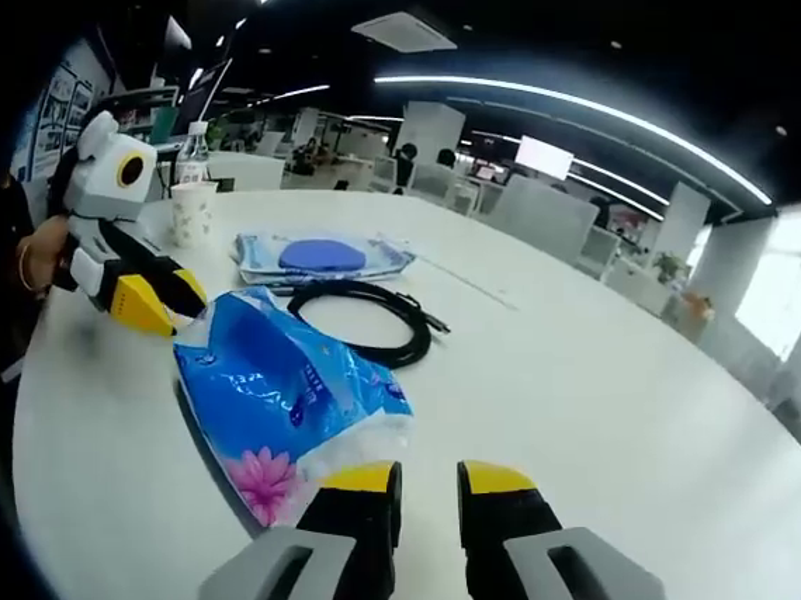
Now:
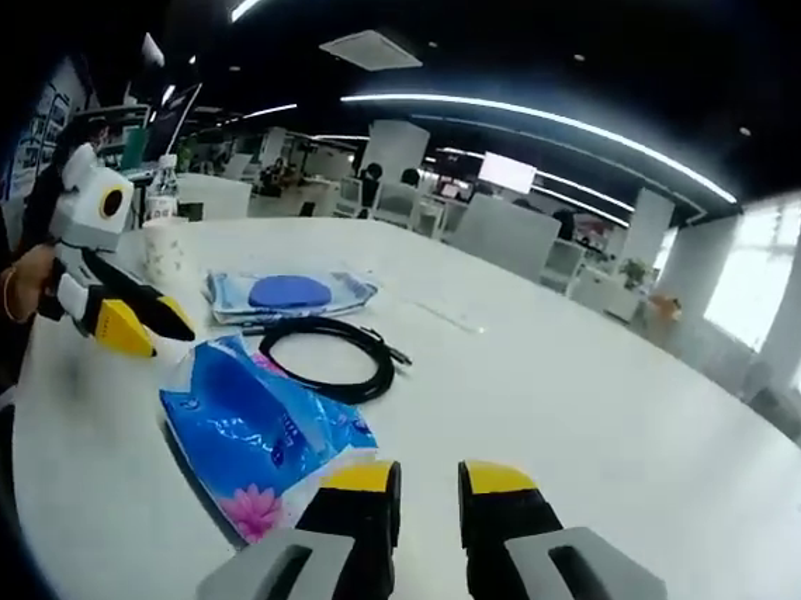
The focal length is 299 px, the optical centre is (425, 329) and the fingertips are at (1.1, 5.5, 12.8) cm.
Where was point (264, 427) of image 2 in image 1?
[285, 382]
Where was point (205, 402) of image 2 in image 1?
[223, 357]
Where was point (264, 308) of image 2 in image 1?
[295, 269]
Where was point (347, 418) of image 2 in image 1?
[381, 379]
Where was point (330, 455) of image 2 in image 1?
[358, 417]
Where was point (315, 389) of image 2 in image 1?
[346, 345]
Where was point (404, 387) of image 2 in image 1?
[440, 355]
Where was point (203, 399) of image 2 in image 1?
[220, 354]
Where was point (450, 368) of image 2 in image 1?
[488, 340]
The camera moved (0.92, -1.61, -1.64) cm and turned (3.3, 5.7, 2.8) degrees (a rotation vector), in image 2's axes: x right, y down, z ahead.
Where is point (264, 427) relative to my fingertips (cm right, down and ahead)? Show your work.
Same point in image 1: (285, 382)
Lens distortion: too large to triangulate
Estimated depth: about 13.5 cm
Right of the camera: about -8.5 cm
Down from the camera: about 5.2 cm
Offset = (right, down, depth) - fingertips = (-8.5, 5.2, 13.5) - (1.1, 5.5, 12.8) = (-9.6, -0.3, 0.7) cm
Between the fingers? no
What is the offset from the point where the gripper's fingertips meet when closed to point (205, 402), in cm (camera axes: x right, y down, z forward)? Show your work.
Same point in image 1: (223, 357)
Lens distortion: too large to triangulate
Estimated depth: about 13.9 cm
Right of the camera: about -13.2 cm
Down from the camera: about 4.4 cm
Offset = (right, down, depth) - fingertips = (-13.2, 4.4, 13.9) - (1.1, 5.5, 12.8) = (-14.3, -1.1, 1.1) cm
Between the fingers? no
